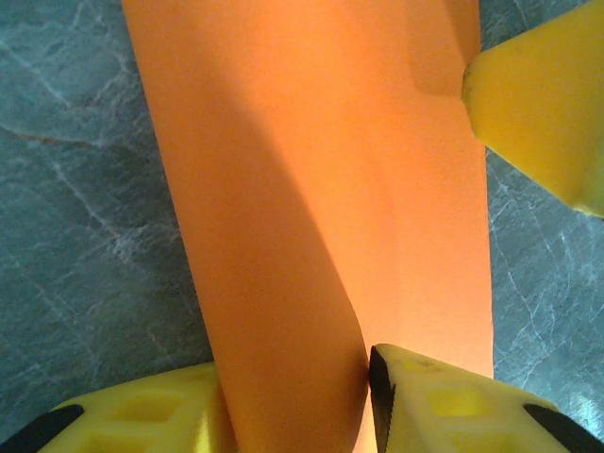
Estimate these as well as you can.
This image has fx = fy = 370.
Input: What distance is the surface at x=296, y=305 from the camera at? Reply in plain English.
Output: In camera coordinates, the surface at x=296, y=305 has a depth of 7.7 cm.
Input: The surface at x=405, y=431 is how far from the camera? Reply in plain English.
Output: The depth of the surface at x=405, y=431 is 6.2 cm.
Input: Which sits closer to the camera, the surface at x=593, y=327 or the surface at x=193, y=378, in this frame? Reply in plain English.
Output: Looking at the surface at x=593, y=327 and the surface at x=193, y=378, what sits nearer the lens is the surface at x=193, y=378.
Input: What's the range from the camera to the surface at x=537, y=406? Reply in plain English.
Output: From where the picture was taken, the surface at x=537, y=406 is about 6.1 cm away.
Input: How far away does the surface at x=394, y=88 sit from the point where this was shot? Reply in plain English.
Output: The distance between the lens and the surface at x=394, y=88 is 8.8 cm.
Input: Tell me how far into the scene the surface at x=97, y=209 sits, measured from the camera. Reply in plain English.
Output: The estimated depth of the surface at x=97, y=209 from the camera is 7.2 cm.
